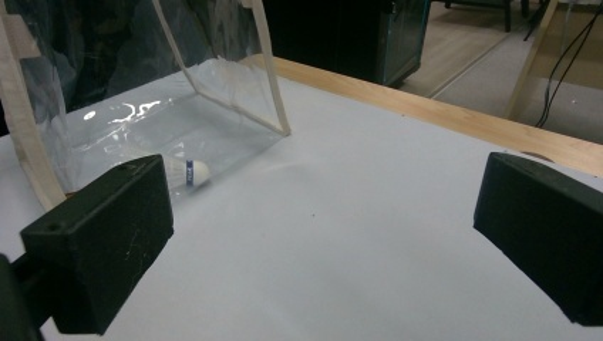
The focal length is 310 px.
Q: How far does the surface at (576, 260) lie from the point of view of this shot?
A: about 64 mm
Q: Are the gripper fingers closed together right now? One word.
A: No
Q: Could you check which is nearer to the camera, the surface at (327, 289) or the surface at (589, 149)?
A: the surface at (327, 289)
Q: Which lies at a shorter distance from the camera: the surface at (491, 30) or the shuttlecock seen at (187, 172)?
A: the shuttlecock seen at (187, 172)
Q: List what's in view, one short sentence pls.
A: There are two black gripper fingers, a shuttlecock, a clear plastic enclosure with a pale frame, a white-topped table, a dark cabinet and black cables.
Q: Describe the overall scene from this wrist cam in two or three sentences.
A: The camera looks down at a table with a white surface and a wooden edge, with two black gripper fingers open at the sides of the frame. At the upper left is a clear plastic enclosure with a pale frame, and a shuttlecock lies by it. Beyond the table there's a dark cabinet, some floor and a few black cables.
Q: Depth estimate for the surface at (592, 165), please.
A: about 336 mm
